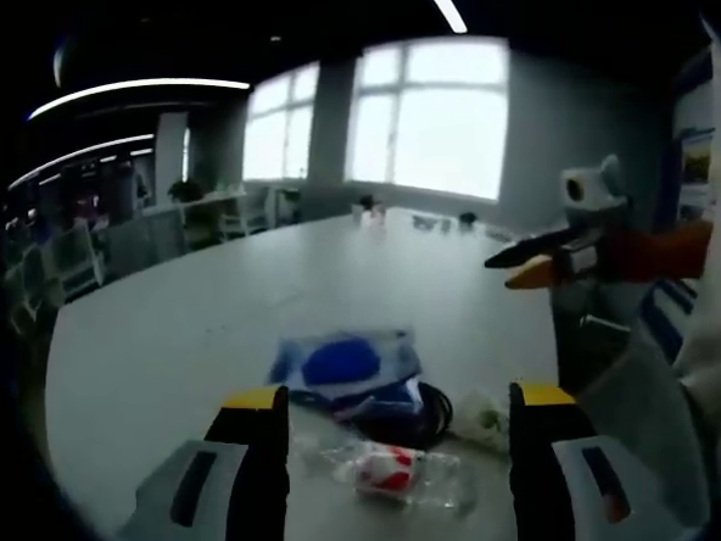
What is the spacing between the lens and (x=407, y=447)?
0.243 metres

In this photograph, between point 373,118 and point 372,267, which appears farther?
point 373,118

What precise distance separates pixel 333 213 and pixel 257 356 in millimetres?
2866

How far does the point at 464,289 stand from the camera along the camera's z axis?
0.670 metres

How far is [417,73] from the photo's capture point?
2068 millimetres

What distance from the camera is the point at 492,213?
2.091 metres

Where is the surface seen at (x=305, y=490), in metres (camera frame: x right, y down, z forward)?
(-0.067, 0.226, 0.193)

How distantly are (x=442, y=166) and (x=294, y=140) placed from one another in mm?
2109

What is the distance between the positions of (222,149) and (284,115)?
196.3cm

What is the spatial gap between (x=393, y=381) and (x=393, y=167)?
102.27 inches

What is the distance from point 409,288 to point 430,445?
453mm

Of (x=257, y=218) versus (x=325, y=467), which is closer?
(x=325, y=467)

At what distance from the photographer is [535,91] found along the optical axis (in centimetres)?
148.5

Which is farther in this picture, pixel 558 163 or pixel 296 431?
pixel 558 163

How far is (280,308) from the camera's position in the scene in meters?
0.543

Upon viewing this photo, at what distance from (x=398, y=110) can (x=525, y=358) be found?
2662mm

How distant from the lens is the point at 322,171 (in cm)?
305.9

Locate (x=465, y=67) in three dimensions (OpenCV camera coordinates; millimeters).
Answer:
(937, -1987, 1778)

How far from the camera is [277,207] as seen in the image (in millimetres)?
2998

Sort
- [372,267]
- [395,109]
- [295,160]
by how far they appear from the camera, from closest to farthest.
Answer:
1. [372,267]
2. [395,109]
3. [295,160]

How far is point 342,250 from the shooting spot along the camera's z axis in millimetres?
941

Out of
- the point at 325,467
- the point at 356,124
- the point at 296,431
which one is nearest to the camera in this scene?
the point at 325,467

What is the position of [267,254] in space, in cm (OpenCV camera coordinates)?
(-33.4, -5.9, 88.4)
